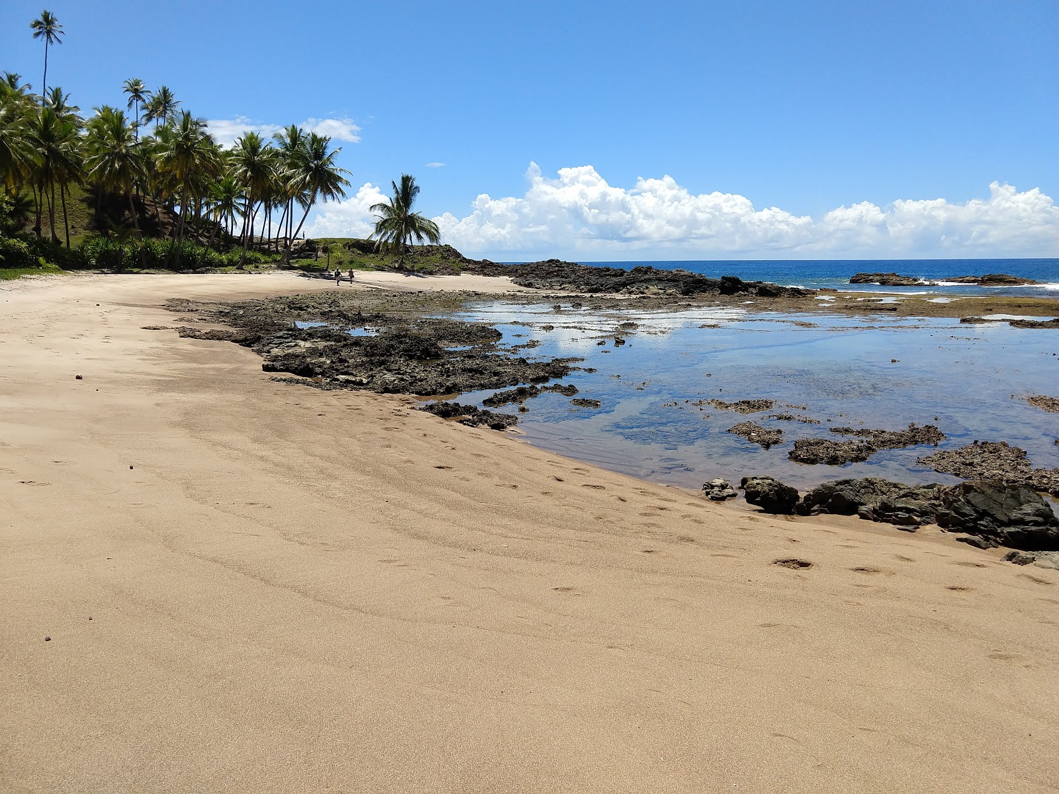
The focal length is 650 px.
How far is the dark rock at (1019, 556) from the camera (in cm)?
598.8
